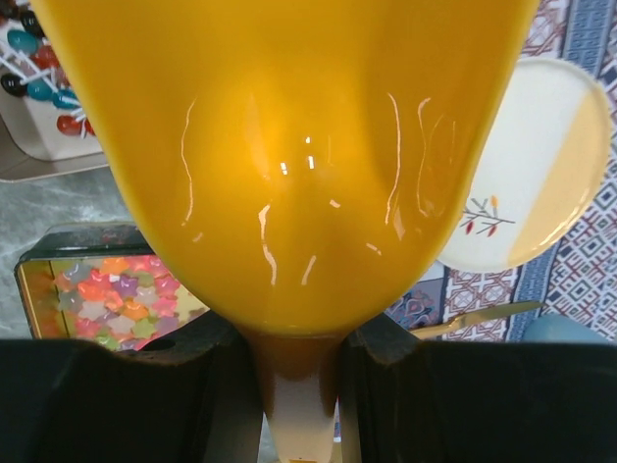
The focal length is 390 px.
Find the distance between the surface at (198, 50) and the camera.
About 60 mm
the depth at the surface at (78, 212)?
About 308 mm
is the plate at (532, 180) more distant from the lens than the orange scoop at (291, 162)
Yes
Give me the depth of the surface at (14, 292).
About 326 mm
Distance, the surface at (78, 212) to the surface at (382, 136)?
About 311 mm
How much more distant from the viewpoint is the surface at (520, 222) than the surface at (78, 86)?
About 327 mm
